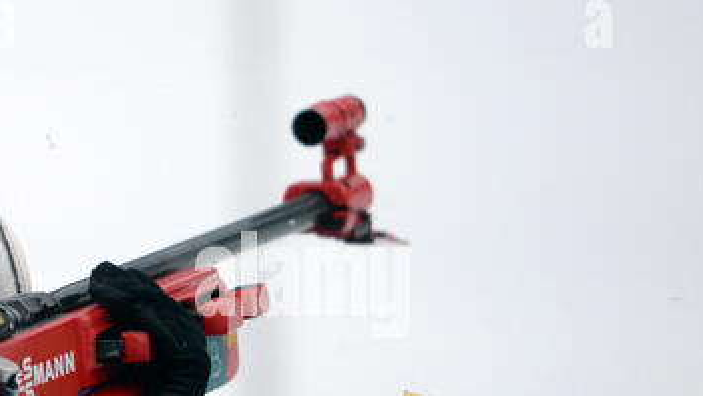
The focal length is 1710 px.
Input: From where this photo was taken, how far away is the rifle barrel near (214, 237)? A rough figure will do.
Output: The rifle barrel near (214, 237) sits about 1.5 m away.
